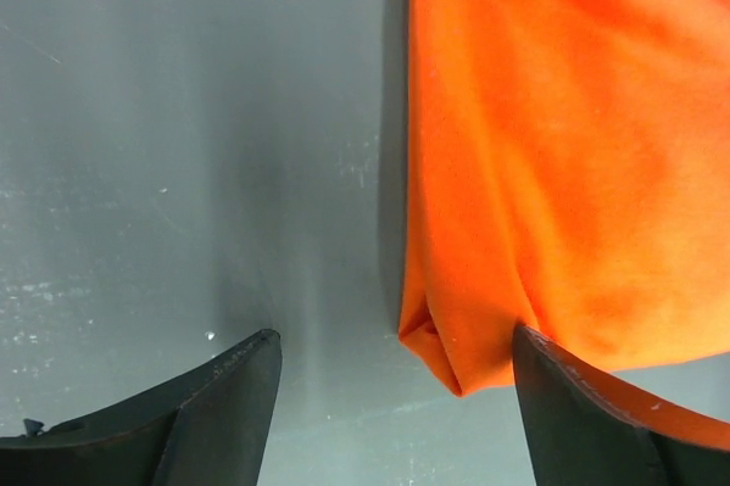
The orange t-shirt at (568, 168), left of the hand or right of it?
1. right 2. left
1.

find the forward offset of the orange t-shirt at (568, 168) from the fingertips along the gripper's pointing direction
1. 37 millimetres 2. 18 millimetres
1.

